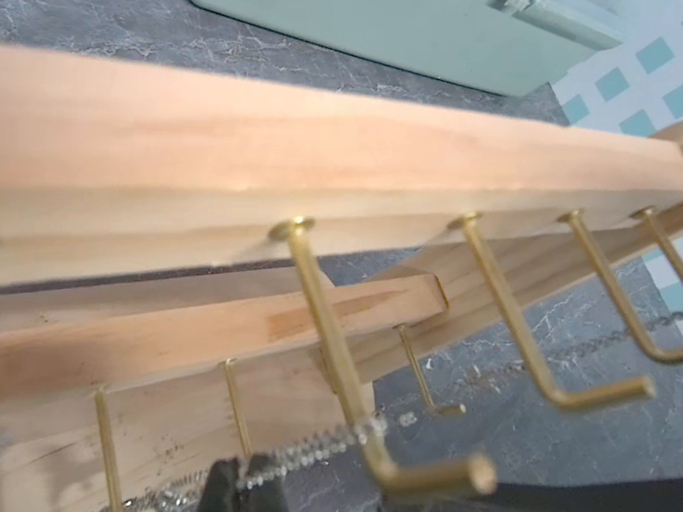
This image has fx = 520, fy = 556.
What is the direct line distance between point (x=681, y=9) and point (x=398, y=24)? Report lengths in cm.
Approximately 43.5 centimetres.
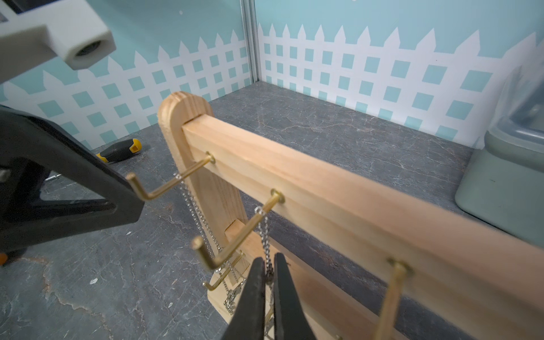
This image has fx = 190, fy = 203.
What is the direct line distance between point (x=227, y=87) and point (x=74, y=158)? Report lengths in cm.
Approximately 66.9 centimetres.
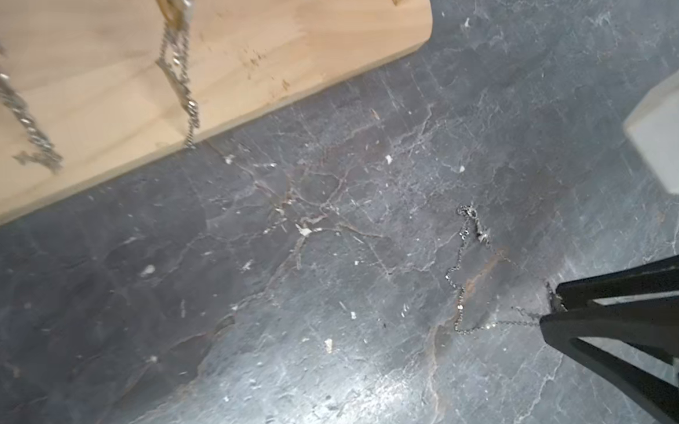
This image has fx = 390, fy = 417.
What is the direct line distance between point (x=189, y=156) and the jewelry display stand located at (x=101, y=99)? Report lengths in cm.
Approximately 3.8 centimetres.
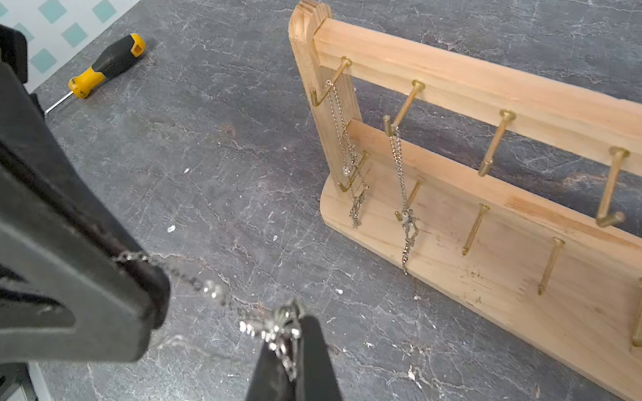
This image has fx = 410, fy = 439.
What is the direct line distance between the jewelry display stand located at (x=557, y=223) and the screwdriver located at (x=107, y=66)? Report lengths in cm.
Approximately 50.4 centimetres.
